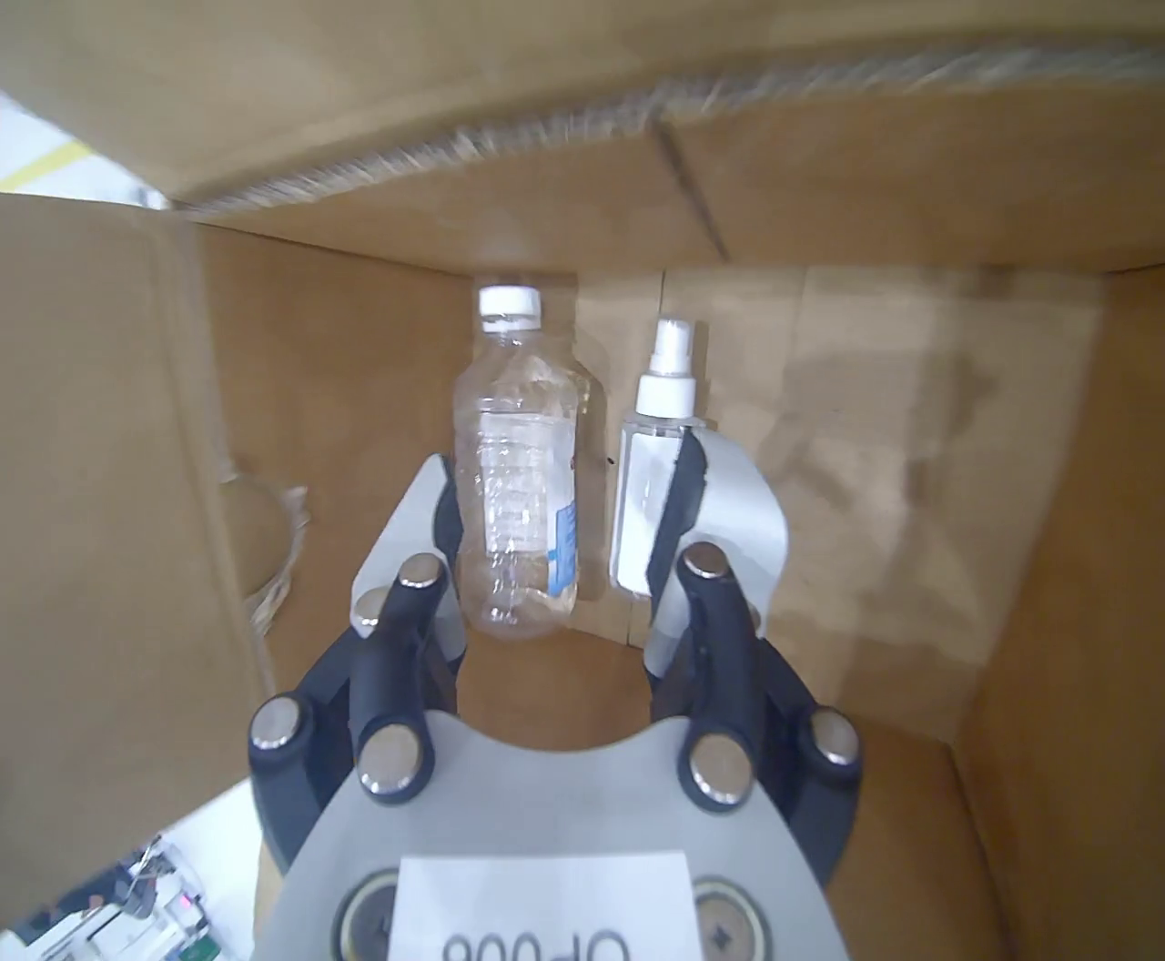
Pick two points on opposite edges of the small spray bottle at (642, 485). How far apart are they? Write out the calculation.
Physical size ≈ 13.3 cm
Endpoints: (612, 582), (692, 331)
Size in pixels = √((692 - 612)² + (582 - 331)²) = 263 px
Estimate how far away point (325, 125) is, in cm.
8.8
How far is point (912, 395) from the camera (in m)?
0.18
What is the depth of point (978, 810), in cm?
16.5
